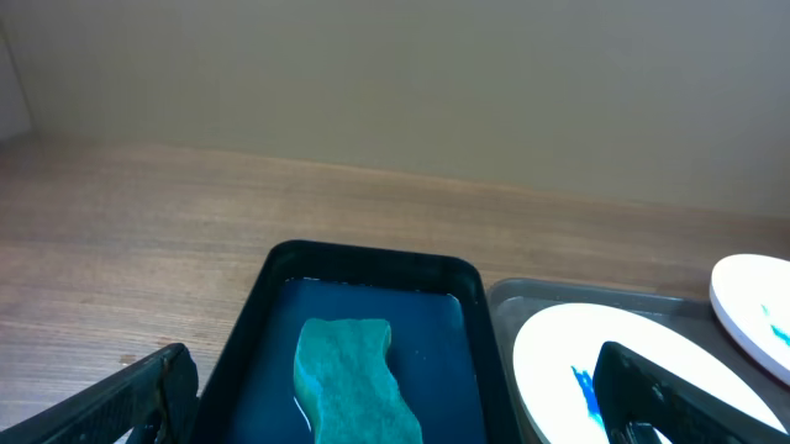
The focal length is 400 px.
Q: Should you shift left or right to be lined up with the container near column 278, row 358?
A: left
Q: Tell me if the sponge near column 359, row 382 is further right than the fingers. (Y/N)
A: N
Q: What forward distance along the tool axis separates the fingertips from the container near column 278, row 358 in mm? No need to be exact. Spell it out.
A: one hundred fifty-three millimetres
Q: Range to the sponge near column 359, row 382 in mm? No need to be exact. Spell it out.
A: two hundred fifty-five millimetres
